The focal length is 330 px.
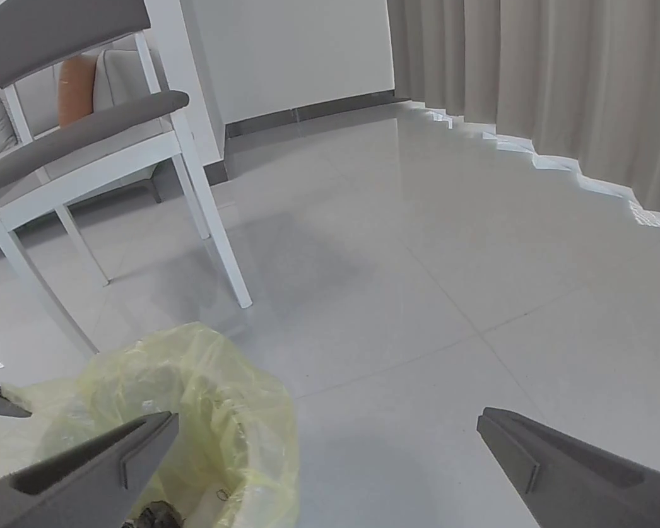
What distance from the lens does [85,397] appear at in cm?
26.5

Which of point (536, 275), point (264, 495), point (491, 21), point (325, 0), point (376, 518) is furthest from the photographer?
point (325, 0)

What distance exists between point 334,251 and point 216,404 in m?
0.59

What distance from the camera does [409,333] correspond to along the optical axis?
0.58 meters

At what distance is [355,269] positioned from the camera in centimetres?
74.5

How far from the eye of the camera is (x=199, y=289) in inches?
30.16

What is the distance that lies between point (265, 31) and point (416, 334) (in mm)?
1845

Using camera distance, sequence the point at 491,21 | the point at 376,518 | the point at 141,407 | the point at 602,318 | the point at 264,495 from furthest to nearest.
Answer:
the point at 491,21
the point at 602,318
the point at 376,518
the point at 141,407
the point at 264,495

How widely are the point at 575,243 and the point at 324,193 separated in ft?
2.49

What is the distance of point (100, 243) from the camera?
1.06m

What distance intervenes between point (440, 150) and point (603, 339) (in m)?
0.99

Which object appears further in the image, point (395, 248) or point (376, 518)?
point (395, 248)

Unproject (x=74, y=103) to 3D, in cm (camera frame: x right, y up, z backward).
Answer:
(-89.6, 55.5, -87.8)

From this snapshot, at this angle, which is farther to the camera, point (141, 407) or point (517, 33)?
point (517, 33)

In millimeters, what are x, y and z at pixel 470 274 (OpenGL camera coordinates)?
(304, -23, -675)

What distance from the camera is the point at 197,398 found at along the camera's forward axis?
267 millimetres

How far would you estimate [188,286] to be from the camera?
0.79m

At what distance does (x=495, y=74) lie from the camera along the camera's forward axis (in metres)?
1.19

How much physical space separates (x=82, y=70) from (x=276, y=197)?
2.770ft

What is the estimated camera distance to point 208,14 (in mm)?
1452

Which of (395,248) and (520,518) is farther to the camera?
(395,248)

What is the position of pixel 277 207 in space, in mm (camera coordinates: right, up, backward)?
(-170, 185, -1048)

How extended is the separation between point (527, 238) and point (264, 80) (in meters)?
1.69
